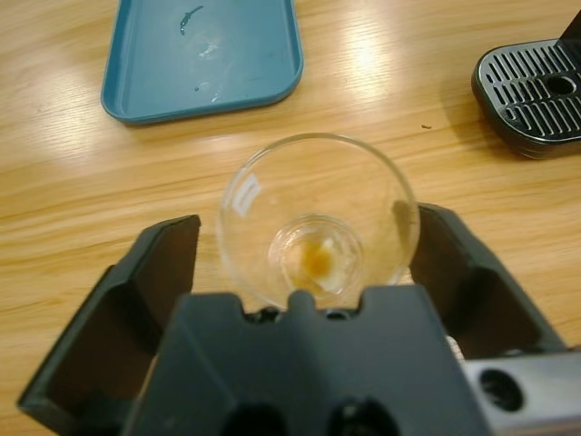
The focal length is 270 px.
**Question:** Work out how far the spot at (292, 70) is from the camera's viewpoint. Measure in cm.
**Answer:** 22.5 cm

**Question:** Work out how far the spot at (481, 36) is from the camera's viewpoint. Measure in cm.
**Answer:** 22.4 cm

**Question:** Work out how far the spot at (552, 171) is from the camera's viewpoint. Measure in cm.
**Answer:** 18.2 cm

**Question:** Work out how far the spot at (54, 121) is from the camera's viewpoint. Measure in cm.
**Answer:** 23.5 cm

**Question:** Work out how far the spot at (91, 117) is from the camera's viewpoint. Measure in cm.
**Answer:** 23.2 cm

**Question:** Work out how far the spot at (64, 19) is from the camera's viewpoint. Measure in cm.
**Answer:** 28.2 cm

